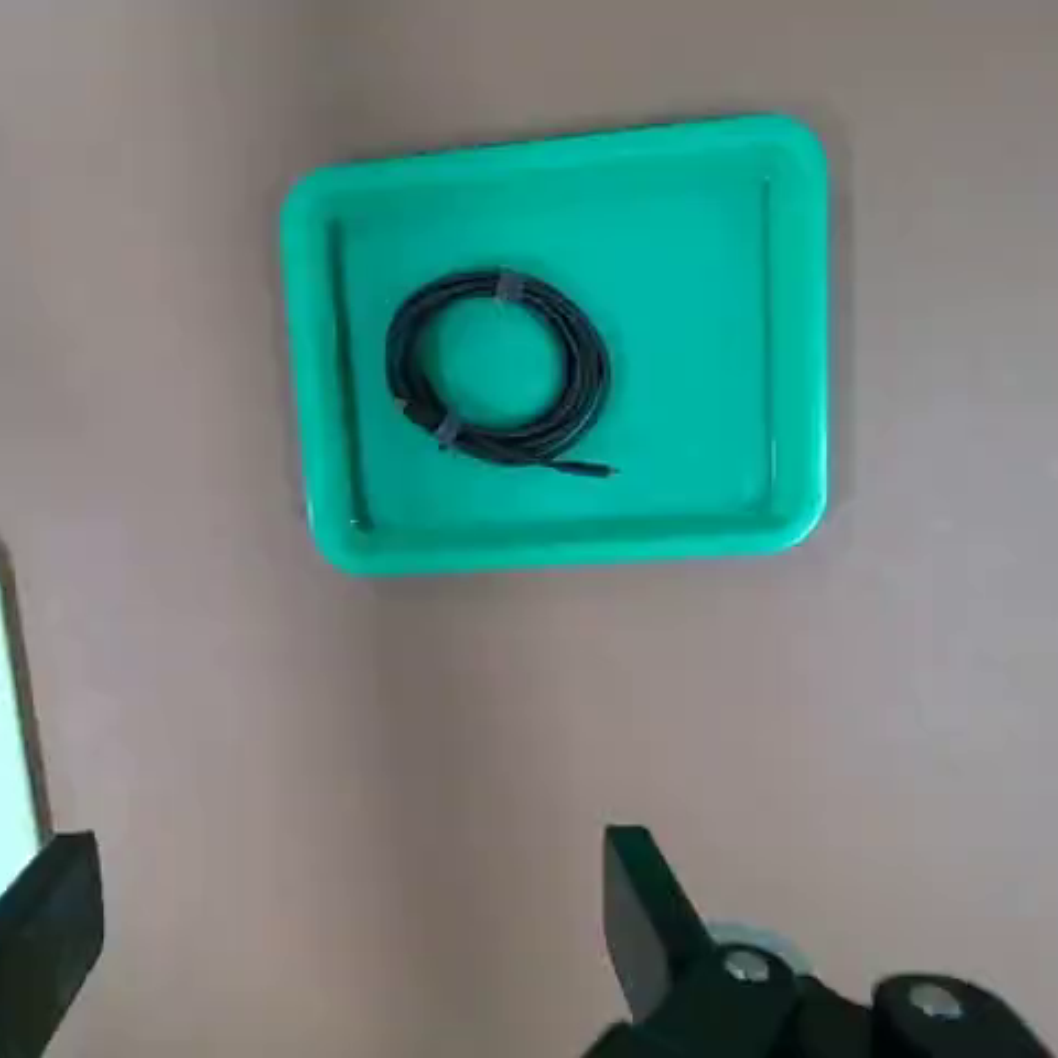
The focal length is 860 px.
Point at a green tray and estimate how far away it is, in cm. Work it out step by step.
Position in the image: (684, 232)
Edge pixels: (294, 365), (828, 329)
Apparent size = √((828 - 294)² + (365 - 329)²) = 535 px
Actual size ≈ 33.9 cm
Depth = focal length · actual size / apparent size = 860 · 33.9 / 535 = 54.5 cm
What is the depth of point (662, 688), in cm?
59.8
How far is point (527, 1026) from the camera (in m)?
0.660
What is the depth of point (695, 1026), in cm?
8.5
